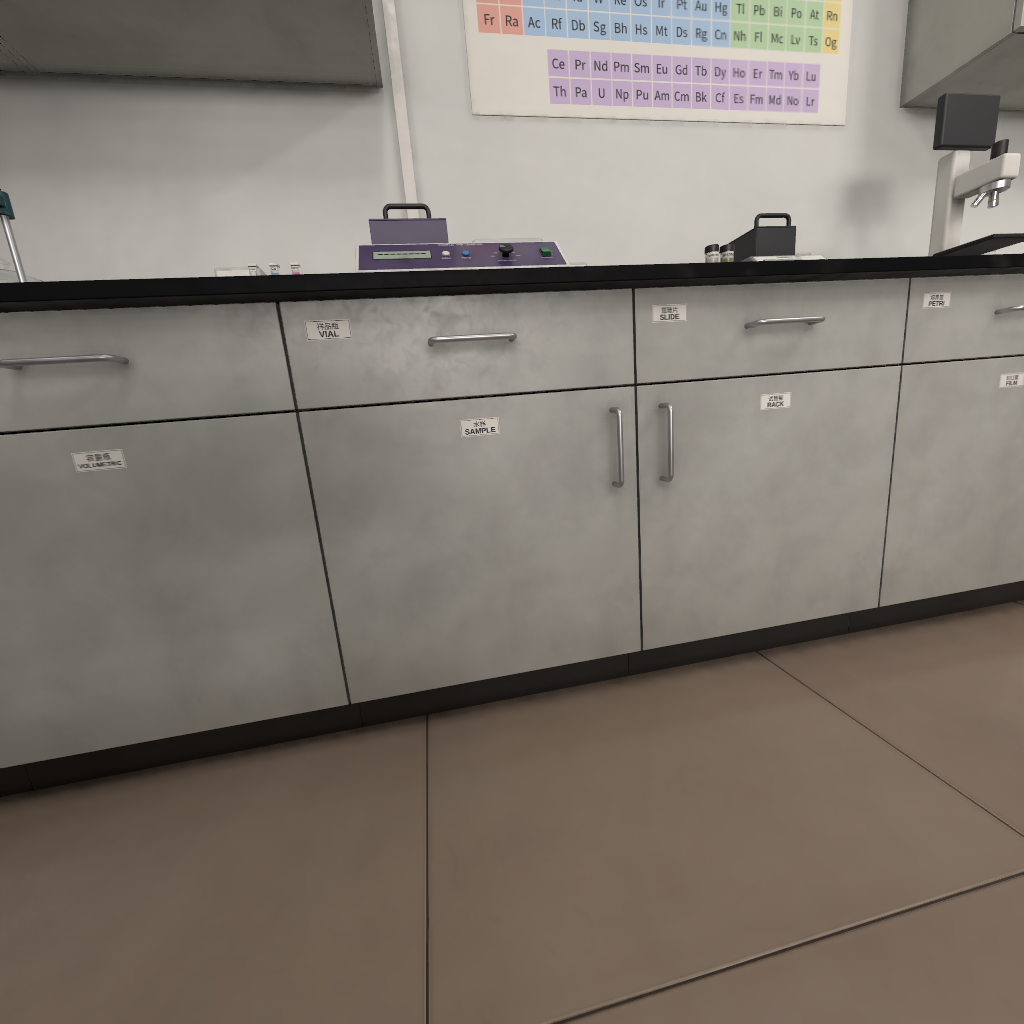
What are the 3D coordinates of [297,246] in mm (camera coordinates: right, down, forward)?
(-631, -781, 1302)

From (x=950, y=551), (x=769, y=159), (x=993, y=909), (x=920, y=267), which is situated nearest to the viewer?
(x=993, y=909)

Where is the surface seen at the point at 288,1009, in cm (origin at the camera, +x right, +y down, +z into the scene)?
(-24.6, 54.7, 48.6)

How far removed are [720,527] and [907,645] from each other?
606mm

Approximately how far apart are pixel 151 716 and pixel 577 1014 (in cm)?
79.0

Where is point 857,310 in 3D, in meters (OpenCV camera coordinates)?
(0.691, -0.403, 0.886)

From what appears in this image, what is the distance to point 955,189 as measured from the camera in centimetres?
126.9

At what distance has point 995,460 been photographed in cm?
102.4

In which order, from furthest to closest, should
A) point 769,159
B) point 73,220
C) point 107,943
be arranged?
1. point 769,159
2. point 73,220
3. point 107,943

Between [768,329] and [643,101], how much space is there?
108.9cm

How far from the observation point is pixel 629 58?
1367mm

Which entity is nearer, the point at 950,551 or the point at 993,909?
the point at 993,909

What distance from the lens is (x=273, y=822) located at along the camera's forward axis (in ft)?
2.374

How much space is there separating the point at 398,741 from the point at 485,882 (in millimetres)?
346

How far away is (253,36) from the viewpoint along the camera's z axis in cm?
106.9

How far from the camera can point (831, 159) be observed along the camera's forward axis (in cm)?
155.0

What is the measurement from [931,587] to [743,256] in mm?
932

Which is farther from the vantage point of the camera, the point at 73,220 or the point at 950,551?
the point at 73,220

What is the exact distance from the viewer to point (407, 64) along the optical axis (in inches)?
49.89

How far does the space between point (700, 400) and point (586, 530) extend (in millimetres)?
335

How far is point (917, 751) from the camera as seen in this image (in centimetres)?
75.4

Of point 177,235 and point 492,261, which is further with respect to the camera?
point 177,235

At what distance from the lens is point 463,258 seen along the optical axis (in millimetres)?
880
